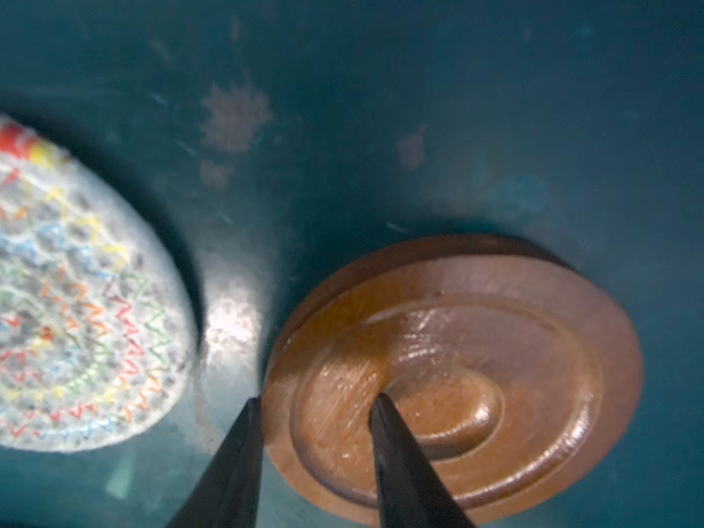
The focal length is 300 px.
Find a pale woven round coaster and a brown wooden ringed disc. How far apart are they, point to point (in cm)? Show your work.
Pale woven round coaster: pixel (24, 283), depth ≈ 7.7 cm
Brown wooden ringed disc: pixel (482, 357), depth ≈ 8.2 cm
Offset across the image ≈ 12.4 cm
Depth offset = 8.2 - 7.7 = 0.5 cm
Straight-line distance = √(offset across the image² + depth offset²) = √(12.4² + 0.5²) = 12.4 cm
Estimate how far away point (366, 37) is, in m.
0.06
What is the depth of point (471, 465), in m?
0.10
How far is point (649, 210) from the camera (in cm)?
7.3
